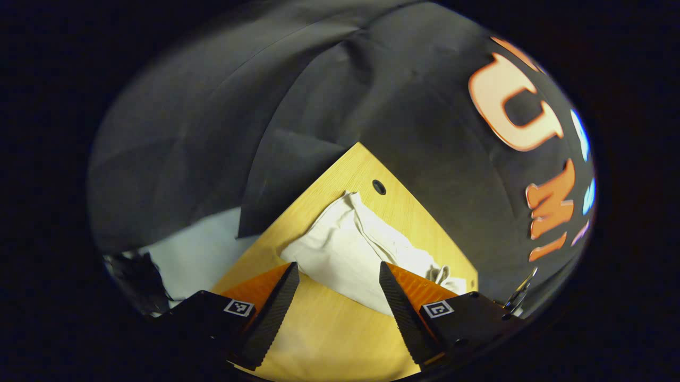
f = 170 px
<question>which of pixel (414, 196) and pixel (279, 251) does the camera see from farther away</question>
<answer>Farther: pixel (414, 196)</answer>
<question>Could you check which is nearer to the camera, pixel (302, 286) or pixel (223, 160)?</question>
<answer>Pixel (302, 286) is closer.</answer>
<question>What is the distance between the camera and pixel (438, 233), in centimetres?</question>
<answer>Its depth is about 60.1 cm.</answer>
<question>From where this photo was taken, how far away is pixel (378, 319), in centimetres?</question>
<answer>The camera is 23.0 cm from pixel (378, 319).</answer>
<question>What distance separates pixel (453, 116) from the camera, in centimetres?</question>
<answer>Depth: 35.1 cm.</answer>
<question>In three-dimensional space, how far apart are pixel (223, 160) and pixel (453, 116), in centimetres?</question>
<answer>roughly 69.4 cm</answer>
